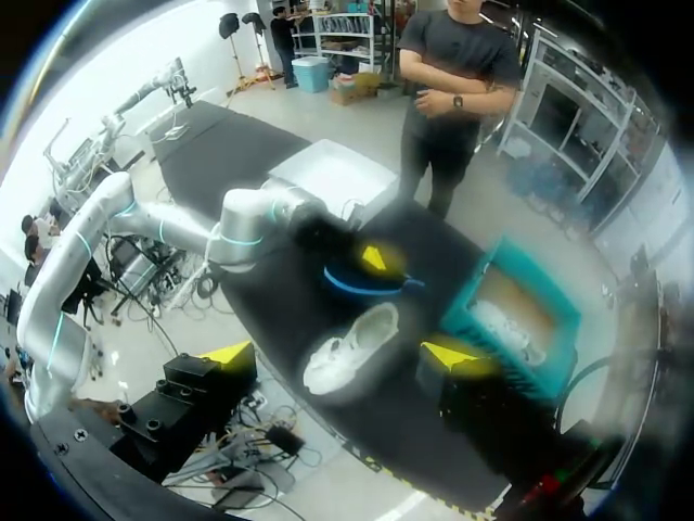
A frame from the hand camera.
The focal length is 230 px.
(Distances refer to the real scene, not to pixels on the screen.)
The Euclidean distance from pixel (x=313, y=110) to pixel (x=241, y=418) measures 137.8 inches.
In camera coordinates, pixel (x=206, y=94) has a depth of 121.9 inches.
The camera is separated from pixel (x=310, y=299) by 25.3 inches.
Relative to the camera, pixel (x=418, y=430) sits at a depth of 17.8 inches.
